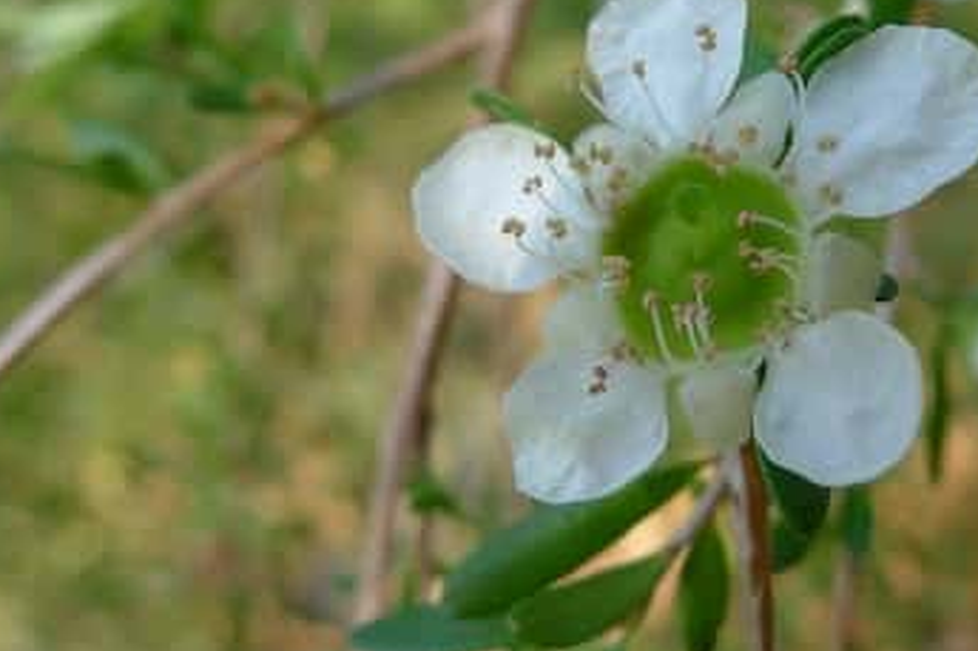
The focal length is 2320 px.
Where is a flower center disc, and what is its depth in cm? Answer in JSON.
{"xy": [703, 257], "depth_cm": 6.2}
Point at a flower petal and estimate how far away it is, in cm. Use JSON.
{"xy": [894, 120], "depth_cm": 5.8}
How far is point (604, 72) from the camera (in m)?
0.061
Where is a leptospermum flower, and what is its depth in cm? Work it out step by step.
Location: (709, 240)
Endpoints: (510, 427), (936, 29)
Size in the image = √((936 - 510)² + (427 - 29)²) = 583 px
Actual size ≈ 1.5 cm
Depth = focal length × actual size / size in the image = 2320 × 1.5 / 583 = 6.0 cm
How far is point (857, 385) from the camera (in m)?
0.057
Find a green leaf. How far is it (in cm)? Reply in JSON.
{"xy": [552, 544], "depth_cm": 6.1}
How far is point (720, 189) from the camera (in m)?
0.062
